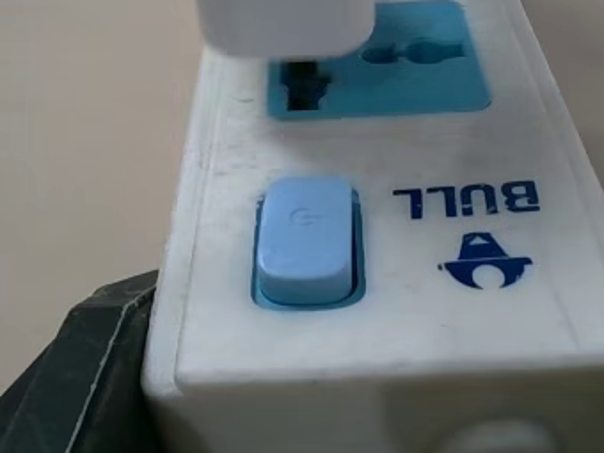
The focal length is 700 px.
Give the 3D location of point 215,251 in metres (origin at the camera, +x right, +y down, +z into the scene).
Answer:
(-0.010, 0.003, 0.083)

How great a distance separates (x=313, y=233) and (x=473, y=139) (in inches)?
1.12

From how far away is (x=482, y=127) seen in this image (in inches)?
3.70

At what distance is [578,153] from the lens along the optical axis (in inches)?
3.51

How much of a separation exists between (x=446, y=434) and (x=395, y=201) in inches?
1.10

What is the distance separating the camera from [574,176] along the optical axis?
8.6 centimetres

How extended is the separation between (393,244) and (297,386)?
2.1 cm

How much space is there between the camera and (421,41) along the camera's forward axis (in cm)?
11.0

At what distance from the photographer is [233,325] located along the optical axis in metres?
0.075

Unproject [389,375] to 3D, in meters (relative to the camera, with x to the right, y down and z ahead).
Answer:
(0.009, 0.015, 0.070)

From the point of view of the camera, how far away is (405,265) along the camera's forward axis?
0.079 meters

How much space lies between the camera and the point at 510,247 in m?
0.079

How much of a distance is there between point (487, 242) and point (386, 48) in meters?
0.044

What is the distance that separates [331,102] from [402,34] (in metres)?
0.021

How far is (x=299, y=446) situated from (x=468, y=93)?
5.5 cm

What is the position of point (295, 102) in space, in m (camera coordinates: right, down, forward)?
(-0.001, -0.018, 0.103)

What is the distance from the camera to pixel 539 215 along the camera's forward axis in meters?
0.082

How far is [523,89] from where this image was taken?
10.0cm
